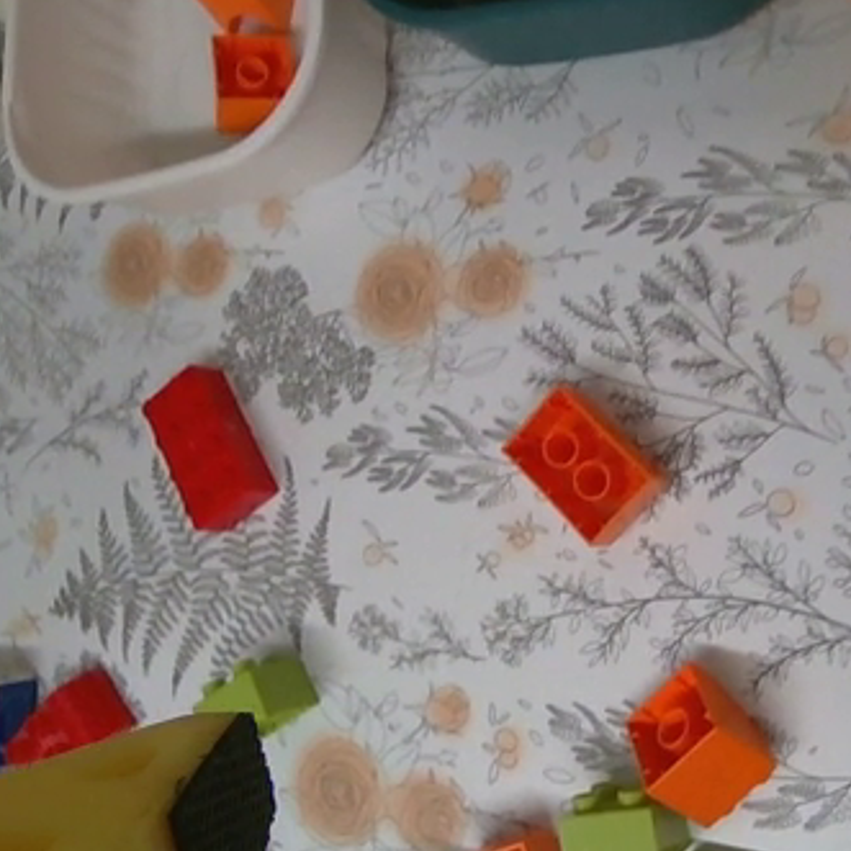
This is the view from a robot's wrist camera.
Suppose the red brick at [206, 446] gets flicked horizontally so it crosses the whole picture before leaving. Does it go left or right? right
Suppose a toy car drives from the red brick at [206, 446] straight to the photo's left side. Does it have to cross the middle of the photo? no
